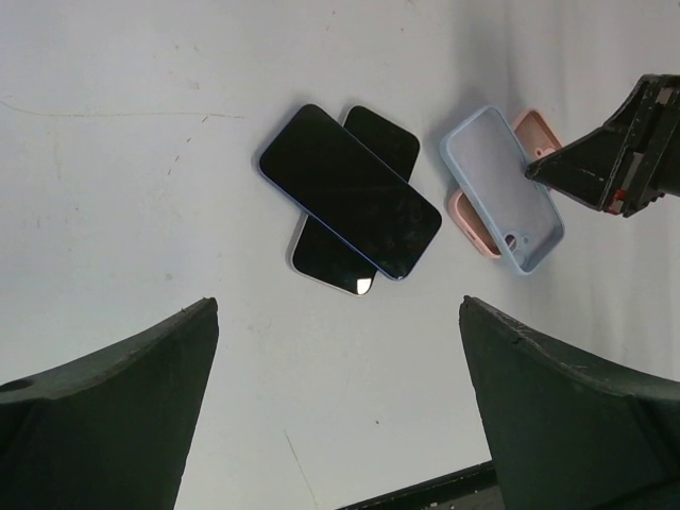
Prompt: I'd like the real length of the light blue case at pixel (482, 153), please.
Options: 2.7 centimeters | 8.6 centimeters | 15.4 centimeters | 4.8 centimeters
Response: 15.4 centimeters

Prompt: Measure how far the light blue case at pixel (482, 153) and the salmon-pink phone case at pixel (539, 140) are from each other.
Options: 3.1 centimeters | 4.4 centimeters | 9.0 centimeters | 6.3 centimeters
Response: 9.0 centimeters

